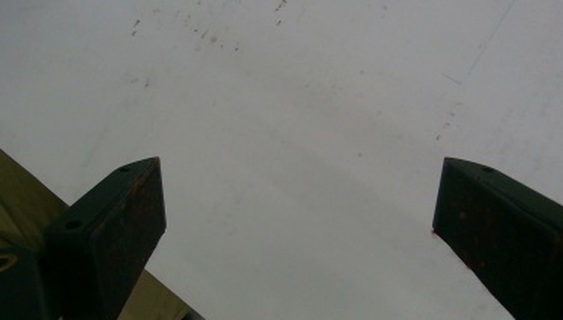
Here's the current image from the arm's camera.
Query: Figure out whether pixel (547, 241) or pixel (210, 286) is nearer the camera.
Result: Pixel (547, 241)
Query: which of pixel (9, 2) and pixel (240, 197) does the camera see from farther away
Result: Pixel (9, 2)
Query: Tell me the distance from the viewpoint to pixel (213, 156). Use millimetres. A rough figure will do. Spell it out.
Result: Two hundred eighty-five millimetres
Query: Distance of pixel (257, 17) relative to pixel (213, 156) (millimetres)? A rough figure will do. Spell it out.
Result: One hundred thirty-eight millimetres
